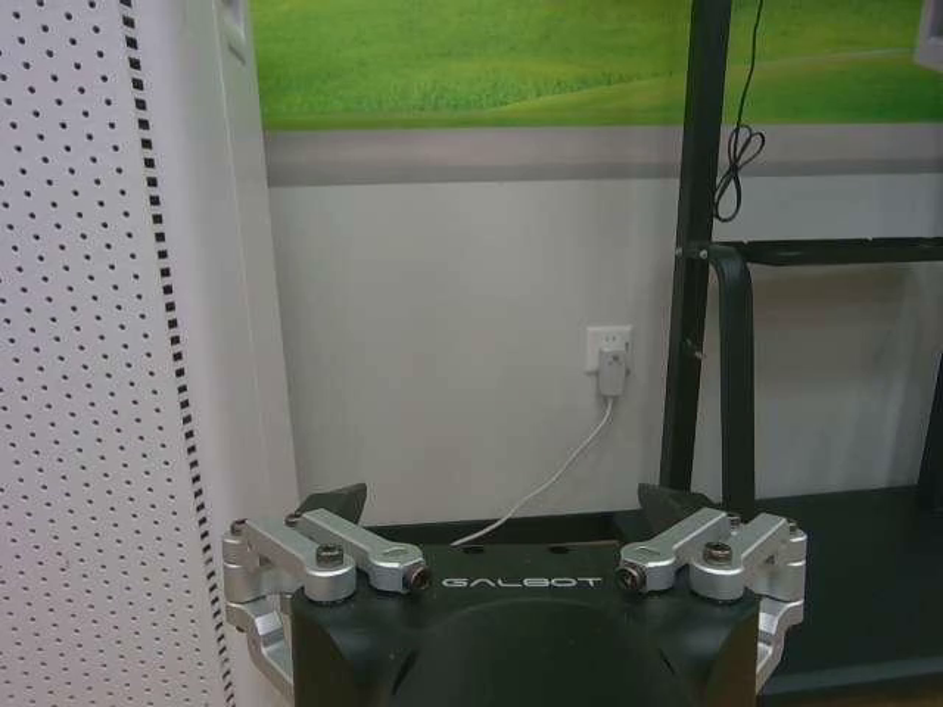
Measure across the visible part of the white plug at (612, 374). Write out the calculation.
Physical size: about 8.8 cm
Edges: (612, 348), (612, 396)
Apparent size = 396 - 348 = 48 px
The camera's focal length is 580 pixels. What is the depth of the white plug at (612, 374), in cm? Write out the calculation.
Depth = focal length * physical size / apparent size = 580 * 8.8 / 48 = 106.3 cm
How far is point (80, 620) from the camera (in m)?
0.519
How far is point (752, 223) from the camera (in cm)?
101.9
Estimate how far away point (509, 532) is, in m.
1.124
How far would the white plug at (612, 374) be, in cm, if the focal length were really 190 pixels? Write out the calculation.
Depth = focal length * physical size / apparent size = 190 * 8.8 / 48 = 34.8 cm
